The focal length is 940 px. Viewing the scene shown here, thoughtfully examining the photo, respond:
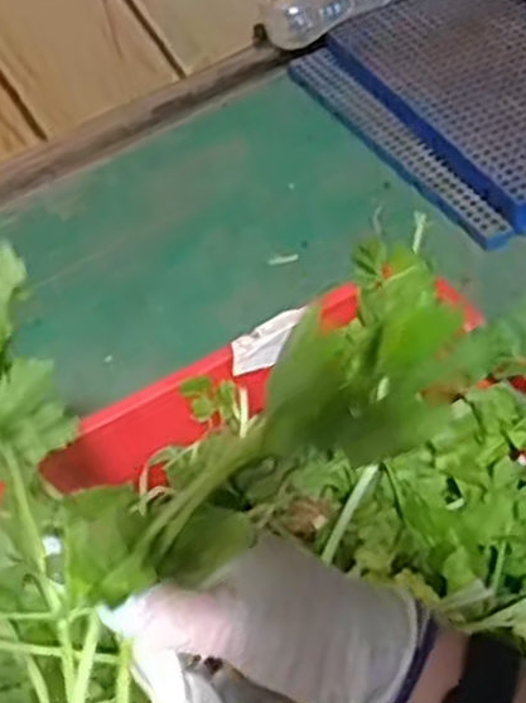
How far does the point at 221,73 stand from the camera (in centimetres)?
169.5

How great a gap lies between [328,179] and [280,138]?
17.2 centimetres

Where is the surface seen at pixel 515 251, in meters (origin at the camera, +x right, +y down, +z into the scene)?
(0.364, -0.143, 1.330)

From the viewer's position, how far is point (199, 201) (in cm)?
146.8

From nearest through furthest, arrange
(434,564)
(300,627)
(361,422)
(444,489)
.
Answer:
(361,422) → (300,627) → (434,564) → (444,489)

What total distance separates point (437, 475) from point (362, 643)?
40.8 centimetres

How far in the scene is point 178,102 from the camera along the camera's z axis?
5.488ft

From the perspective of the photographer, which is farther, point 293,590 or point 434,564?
point 434,564

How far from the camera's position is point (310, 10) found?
1.678 meters

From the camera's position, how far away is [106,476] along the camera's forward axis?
0.861 metres

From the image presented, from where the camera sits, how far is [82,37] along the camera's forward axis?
5.085ft

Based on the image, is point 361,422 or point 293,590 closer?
point 361,422

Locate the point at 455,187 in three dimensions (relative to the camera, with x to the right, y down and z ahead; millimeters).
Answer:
(295, -251, 1411)

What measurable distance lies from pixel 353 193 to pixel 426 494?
2.625ft

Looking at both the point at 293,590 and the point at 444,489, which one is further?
the point at 444,489

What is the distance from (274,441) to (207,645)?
10.4 cm

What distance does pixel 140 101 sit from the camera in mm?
1630

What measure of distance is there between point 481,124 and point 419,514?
954 millimetres

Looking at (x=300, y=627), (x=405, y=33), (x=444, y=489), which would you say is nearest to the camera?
(x=300, y=627)

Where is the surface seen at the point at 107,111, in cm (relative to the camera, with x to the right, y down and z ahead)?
(-26.4, -41.0, 160.9)

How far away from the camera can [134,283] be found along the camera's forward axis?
4.594 feet

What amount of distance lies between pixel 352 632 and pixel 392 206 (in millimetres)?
1088

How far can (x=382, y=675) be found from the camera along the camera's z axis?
1.297 ft
